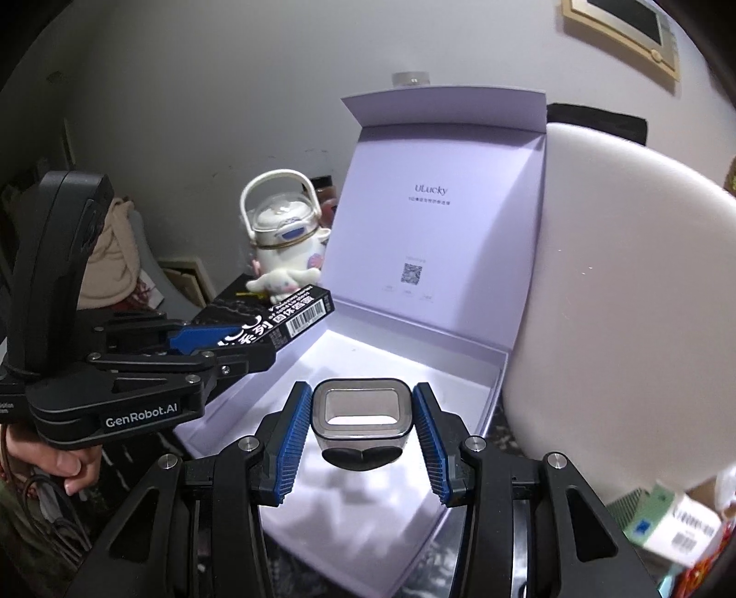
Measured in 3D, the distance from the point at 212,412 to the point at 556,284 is 0.312 m.
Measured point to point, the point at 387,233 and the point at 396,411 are 0.216 m apart.
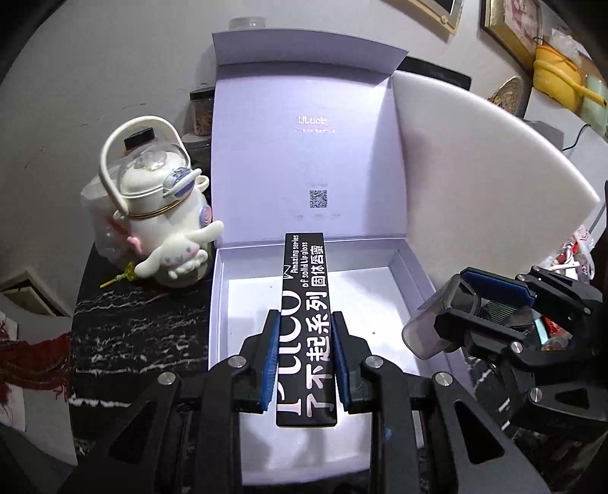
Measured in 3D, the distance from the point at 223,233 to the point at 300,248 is 0.120 m.
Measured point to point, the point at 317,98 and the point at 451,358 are 0.311 m apart.
